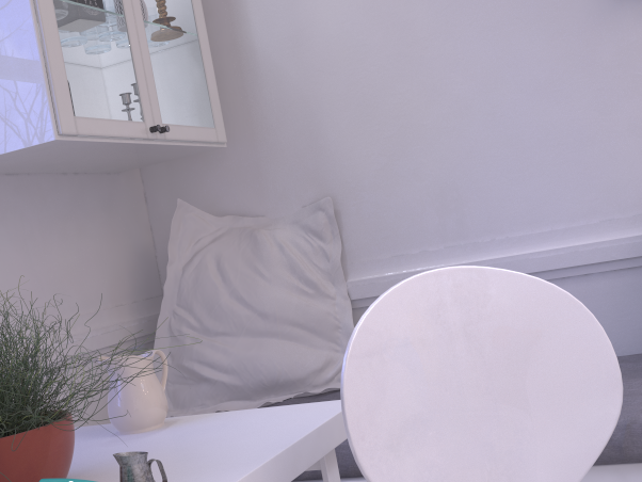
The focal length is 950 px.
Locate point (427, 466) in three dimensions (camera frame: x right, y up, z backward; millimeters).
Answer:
(147, -313, -1321)

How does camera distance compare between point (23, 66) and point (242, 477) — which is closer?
point (242, 477)

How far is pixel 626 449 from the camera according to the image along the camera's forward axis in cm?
182

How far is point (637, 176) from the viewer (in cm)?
251

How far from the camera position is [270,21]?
9.38 feet

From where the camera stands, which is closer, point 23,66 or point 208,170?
point 23,66

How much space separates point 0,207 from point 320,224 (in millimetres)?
923

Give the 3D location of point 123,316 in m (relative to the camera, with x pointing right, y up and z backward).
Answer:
(-0.60, -0.23, -2.82)

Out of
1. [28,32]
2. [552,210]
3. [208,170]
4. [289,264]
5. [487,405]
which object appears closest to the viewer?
[487,405]

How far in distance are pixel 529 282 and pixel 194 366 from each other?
1.45 metres

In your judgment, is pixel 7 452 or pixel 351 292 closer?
pixel 7 452

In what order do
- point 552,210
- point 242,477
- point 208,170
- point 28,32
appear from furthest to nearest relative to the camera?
point 208,170 → point 552,210 → point 28,32 → point 242,477

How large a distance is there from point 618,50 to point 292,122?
933 mm

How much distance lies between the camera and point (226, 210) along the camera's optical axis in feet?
9.71

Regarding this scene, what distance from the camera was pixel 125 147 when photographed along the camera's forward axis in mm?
2386

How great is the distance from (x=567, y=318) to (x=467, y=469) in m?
0.27

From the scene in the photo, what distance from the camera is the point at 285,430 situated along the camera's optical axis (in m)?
1.55

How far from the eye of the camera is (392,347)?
133 cm

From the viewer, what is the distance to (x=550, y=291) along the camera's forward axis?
4.64 feet

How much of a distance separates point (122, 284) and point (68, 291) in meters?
0.27

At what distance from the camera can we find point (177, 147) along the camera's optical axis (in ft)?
8.51

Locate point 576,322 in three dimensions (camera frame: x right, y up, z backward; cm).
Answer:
(37, -12, -141)

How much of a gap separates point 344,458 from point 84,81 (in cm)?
104
